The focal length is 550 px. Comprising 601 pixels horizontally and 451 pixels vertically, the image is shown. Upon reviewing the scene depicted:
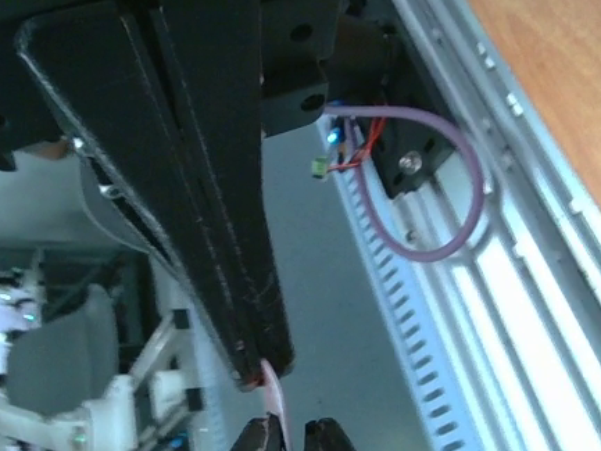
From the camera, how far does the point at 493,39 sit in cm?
32.7

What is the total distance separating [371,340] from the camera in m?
0.404

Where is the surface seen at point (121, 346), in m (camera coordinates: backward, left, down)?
(-1.461, 0.487, 0.329)

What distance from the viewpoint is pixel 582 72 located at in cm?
27.7

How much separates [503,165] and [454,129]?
3.8cm

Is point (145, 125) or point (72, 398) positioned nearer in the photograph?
point (145, 125)

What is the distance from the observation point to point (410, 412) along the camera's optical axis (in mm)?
365

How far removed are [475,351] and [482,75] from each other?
0.548ft

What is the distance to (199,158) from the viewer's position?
0.346ft

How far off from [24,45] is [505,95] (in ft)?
0.920

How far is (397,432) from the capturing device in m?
0.375

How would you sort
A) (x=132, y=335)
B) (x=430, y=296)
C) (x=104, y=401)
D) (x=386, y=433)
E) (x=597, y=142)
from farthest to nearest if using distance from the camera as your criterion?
(x=132, y=335) → (x=104, y=401) → (x=386, y=433) → (x=430, y=296) → (x=597, y=142)

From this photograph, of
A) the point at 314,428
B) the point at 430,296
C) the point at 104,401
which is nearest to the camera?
the point at 314,428

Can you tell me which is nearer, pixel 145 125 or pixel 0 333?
pixel 145 125

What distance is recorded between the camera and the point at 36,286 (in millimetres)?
3247

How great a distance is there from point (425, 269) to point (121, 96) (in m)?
0.291

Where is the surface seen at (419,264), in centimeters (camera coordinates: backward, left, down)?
(-36.8, -8.0, 2.6)

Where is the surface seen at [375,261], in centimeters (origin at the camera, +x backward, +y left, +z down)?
(-40.8, -5.6, 2.7)

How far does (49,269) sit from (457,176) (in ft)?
11.429

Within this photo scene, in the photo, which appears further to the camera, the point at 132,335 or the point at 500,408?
the point at 132,335

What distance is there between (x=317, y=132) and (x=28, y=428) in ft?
2.548

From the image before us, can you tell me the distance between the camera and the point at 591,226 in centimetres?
27.0

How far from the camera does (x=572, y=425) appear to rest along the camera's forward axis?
26.9cm
